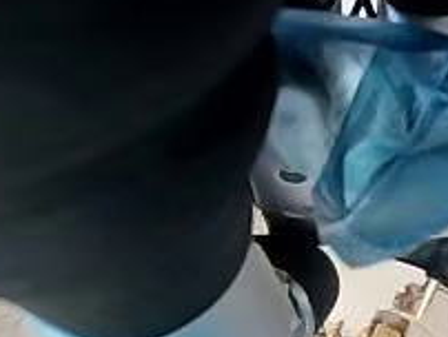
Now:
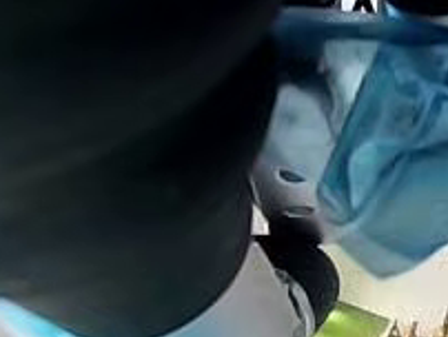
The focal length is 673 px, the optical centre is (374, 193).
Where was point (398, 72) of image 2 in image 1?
moved
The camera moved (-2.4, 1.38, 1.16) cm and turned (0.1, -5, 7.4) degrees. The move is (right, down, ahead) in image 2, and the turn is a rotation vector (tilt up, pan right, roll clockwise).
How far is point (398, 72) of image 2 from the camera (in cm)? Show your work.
Match in image 1: it moved, so can't triangulate
Estimated depth: about 10.1 cm
